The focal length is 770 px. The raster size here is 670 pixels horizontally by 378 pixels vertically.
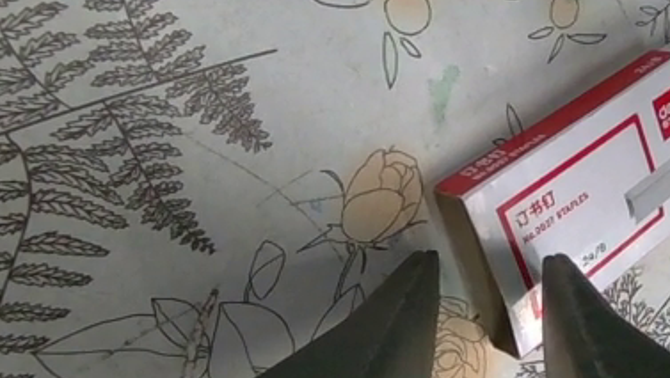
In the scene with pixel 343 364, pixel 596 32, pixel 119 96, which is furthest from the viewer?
pixel 596 32

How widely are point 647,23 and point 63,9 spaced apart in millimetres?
123

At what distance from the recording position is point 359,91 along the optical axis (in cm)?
13.9

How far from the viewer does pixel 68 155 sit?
121mm

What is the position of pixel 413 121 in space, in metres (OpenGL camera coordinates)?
(0.015, 0.013, -0.145)

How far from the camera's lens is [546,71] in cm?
15.8

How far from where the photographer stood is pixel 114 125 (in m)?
0.123

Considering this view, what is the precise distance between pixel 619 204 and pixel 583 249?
0.043ft

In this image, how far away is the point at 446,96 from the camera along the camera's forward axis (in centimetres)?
14.8

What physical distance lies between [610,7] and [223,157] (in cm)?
9.2

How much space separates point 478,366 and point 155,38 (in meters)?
0.092

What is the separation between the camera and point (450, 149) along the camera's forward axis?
0.150m

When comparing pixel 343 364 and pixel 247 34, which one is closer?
pixel 343 364

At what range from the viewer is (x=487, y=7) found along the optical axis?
14.9 cm

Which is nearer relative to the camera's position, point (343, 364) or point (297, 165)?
point (343, 364)

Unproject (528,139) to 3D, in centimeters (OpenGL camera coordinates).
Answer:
(4.0, 1.0, -15.2)

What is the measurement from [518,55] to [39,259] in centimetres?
9.3

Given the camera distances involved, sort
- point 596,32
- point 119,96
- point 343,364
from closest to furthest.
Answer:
1. point 343,364
2. point 119,96
3. point 596,32

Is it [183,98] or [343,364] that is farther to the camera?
[183,98]

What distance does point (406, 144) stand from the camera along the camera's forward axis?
145mm

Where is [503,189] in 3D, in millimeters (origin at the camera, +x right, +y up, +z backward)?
(32, 0, -143)

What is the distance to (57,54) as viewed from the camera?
0.118 meters
